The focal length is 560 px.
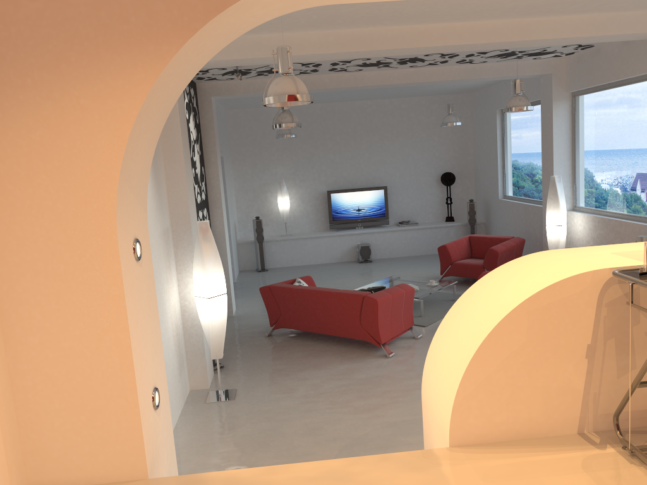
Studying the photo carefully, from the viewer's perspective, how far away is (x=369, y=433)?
15.3 ft

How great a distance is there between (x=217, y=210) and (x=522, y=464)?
22.0 ft

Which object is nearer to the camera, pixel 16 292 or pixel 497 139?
pixel 16 292

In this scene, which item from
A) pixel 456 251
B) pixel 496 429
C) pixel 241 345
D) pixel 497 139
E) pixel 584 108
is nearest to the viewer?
pixel 496 429

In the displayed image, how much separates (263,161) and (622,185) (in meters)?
7.46

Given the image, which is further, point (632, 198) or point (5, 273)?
point (632, 198)

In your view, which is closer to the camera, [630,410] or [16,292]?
[16,292]

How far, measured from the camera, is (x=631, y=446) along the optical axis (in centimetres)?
228

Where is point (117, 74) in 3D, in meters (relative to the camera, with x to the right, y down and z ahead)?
(-0.79, -0.64, 2.14)

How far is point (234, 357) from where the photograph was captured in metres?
6.75

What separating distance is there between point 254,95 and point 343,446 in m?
5.64

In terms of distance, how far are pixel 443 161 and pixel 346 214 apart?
2542mm

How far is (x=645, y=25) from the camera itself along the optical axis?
564 centimetres

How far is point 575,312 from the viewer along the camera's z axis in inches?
94.7

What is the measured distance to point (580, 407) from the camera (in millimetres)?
2469

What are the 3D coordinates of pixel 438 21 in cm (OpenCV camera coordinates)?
(110, -212, 537)

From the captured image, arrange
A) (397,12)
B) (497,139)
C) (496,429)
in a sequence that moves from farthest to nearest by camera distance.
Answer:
1. (497,139)
2. (397,12)
3. (496,429)

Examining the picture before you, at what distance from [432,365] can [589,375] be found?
71 centimetres

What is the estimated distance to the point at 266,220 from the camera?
12.8 m

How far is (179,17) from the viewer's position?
6.97ft

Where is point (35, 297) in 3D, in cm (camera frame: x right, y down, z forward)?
(-115, 22, 224)

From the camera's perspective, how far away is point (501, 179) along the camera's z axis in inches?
451

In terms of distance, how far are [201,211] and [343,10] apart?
3.76m
